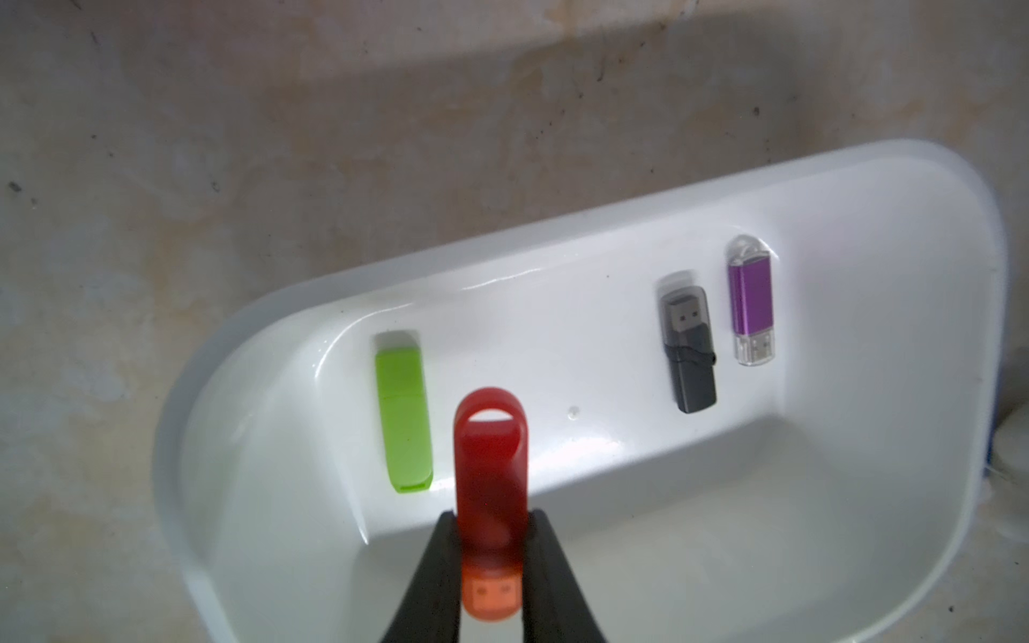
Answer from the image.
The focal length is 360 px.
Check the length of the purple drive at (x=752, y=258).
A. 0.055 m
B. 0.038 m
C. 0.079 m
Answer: A.
